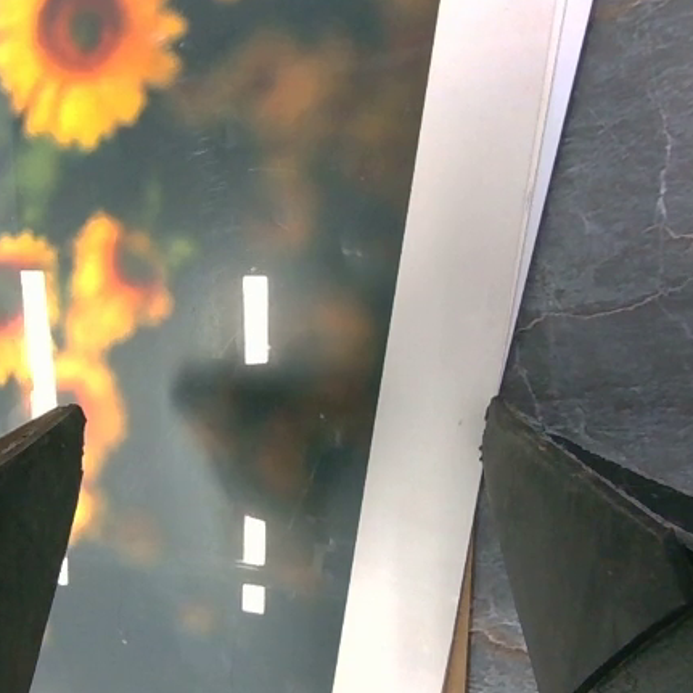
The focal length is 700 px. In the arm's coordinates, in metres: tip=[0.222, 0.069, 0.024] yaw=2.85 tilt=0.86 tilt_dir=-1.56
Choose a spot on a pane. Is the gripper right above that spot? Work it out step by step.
Pane: pixel (28, 174)
Where the gripper would land: (303, 407)
Offset right in the picture: about -0.076 m
Offset up in the picture: about 0.058 m
Picture right, in the arm's axes = (cos(yaw), sin(yaw)) = (cos(2.85), sin(2.85)) = (-0.958, 0.287)
Picture up, in the arm's axes = (-sin(yaw), cos(yaw)) = (-0.287, -0.958)
Move = offset right * picture right + offset up * picture up = -0.076 * (-0.958, 0.287) + 0.058 * (-0.287, -0.958) = (0.056, -0.077) m
Target = tip + move = (0.222, 0.069) + (0.056, -0.077) = (0.278, -0.008) m
Distance to move = sqrt(0.056^2 + (-0.077)^2) = 0.095 m
Lined up (within 0.02 m)? 0.095 >= 0.02, so no
